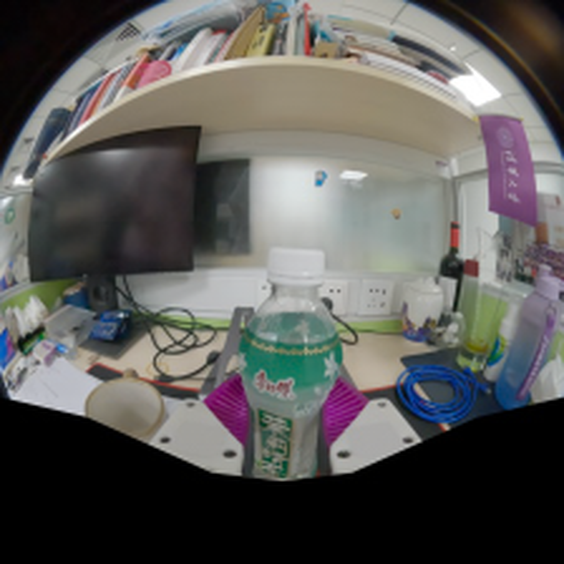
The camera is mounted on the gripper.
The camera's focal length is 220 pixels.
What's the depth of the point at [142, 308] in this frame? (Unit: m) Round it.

0.47

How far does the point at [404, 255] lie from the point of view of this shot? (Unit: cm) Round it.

49

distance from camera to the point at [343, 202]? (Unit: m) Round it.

0.47

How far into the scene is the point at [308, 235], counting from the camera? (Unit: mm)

485

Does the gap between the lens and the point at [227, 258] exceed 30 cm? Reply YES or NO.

YES

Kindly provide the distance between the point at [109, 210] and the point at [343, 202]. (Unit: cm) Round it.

52

